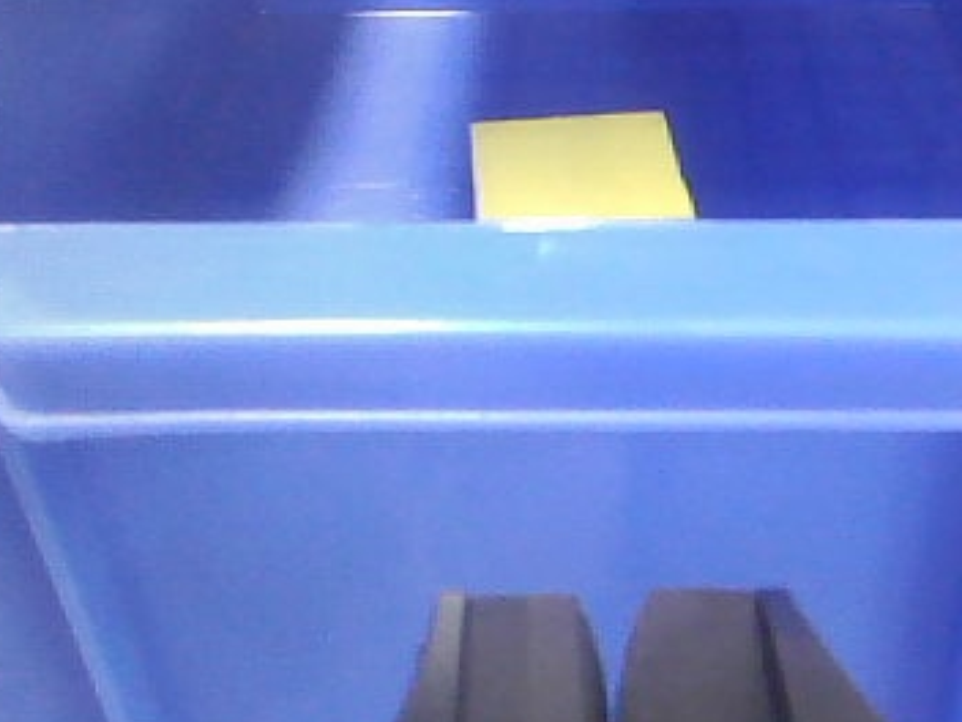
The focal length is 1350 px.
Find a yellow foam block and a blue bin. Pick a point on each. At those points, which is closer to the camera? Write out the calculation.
Yellow foam block: at (580, 168), depth ~ 40.1 cm
Blue bin: at (561, 531), depth ~ 18.8 cm
Compare the depths: 18.8 < 40.1
Closer: blue bin
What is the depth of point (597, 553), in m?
0.19
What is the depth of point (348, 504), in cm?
18.6
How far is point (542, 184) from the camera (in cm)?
39.5
